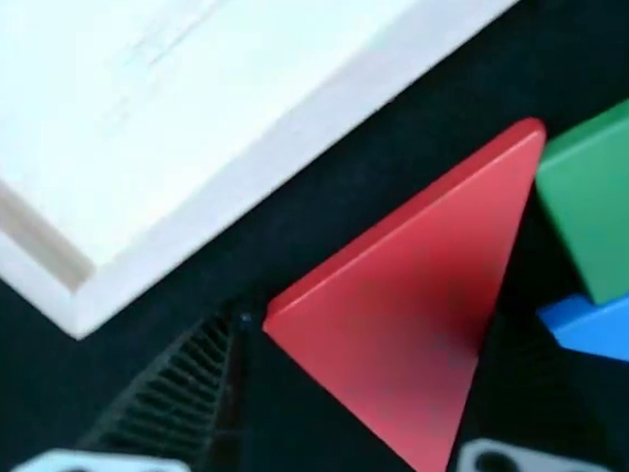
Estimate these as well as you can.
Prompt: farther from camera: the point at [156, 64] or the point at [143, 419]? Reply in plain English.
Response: Farther: the point at [156, 64]

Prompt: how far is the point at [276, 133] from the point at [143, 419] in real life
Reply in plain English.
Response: Somewhere around 0.063 m.

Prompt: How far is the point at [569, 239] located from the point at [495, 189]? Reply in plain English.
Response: I'd say 0.021 m.

